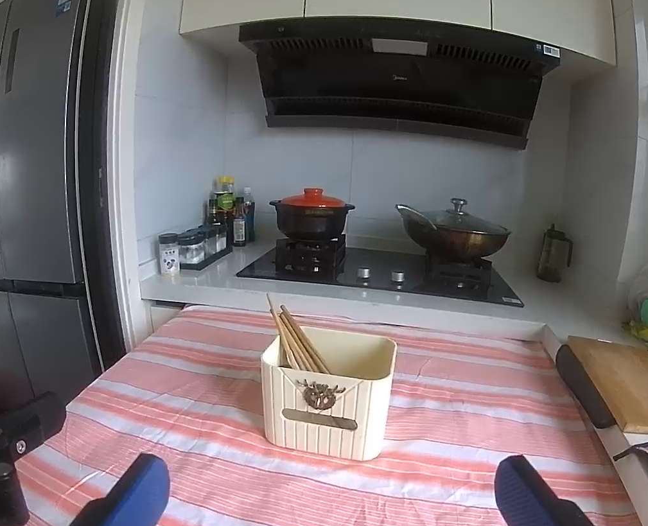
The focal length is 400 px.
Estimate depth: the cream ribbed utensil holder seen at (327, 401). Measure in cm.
44.7 cm

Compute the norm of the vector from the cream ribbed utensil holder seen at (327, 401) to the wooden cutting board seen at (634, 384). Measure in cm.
54.3 cm

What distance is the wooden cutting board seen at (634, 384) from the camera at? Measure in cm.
50.5 cm

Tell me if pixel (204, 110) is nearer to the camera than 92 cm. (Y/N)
N

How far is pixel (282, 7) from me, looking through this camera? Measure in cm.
94.5 cm

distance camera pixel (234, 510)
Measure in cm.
36.9 cm

